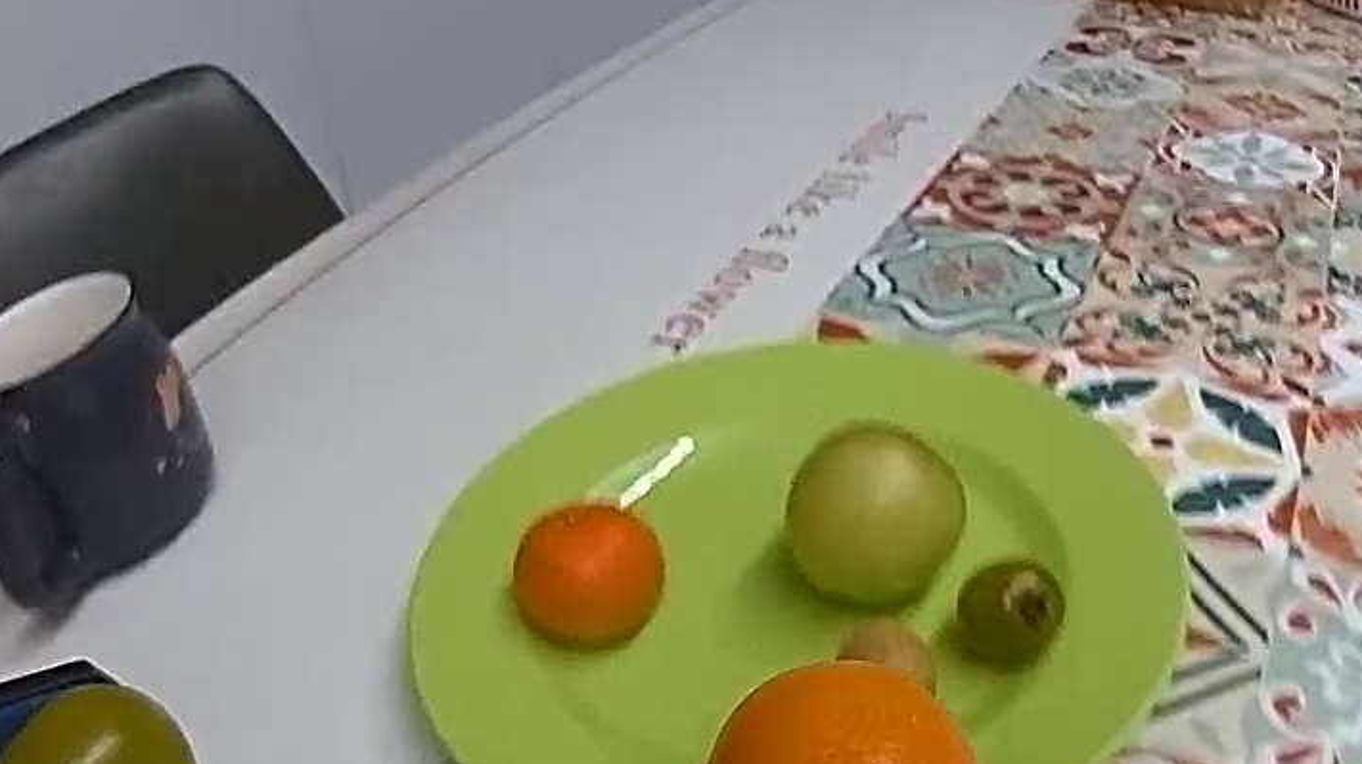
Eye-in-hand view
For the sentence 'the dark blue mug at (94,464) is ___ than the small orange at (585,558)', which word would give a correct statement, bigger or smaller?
Bigger.
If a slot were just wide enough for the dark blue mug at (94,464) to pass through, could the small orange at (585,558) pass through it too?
Yes.
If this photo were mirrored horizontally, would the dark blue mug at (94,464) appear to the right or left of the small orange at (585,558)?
Right.
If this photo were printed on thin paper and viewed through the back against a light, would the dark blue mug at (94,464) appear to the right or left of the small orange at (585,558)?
Right.
